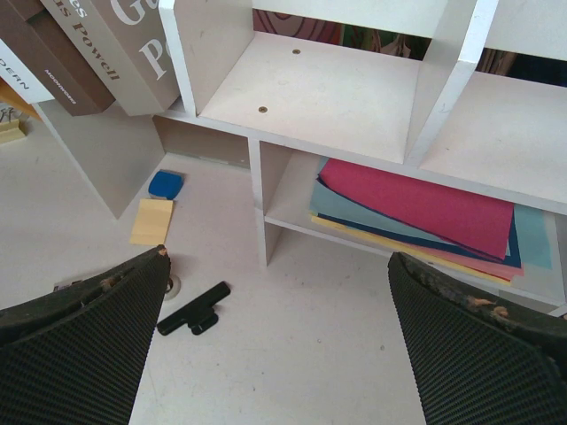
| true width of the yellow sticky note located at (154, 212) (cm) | 5.2 |
